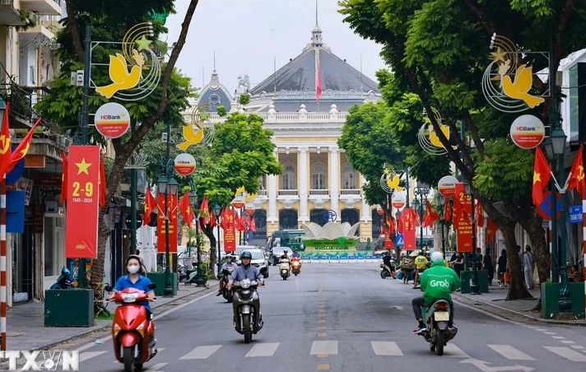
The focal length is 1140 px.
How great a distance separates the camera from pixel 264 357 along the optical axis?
17.0 meters

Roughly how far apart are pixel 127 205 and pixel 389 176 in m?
26.0

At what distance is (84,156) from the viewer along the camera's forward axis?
25833mm

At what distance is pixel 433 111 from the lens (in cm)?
3858

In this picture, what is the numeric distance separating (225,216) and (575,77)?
94.4 ft

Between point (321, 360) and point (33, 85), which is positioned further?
point (33, 85)

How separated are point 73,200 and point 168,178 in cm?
1604

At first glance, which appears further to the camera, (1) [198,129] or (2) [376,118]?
(2) [376,118]

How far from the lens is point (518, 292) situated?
35375 mm

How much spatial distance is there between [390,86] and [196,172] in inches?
494

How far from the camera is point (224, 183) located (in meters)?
67.3

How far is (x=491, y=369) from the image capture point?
15.3 metres

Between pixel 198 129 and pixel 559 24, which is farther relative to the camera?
pixel 198 129

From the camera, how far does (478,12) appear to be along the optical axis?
29.0 metres

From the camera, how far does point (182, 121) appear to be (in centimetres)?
3104

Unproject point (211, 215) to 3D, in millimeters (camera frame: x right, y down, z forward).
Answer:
(-4548, 1623, 63395)

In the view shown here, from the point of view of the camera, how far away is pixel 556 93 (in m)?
29.0

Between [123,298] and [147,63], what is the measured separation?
15.1 m

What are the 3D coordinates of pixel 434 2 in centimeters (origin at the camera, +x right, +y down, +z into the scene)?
(358, -465, 2903)

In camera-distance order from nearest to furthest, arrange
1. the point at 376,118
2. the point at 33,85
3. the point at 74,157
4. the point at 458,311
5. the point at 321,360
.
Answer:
the point at 321,360, the point at 74,157, the point at 458,311, the point at 33,85, the point at 376,118

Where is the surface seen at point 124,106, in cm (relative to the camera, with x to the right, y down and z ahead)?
(-422, -199, 2857)

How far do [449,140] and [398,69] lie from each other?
900 cm

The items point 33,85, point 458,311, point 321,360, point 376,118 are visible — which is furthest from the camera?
point 376,118
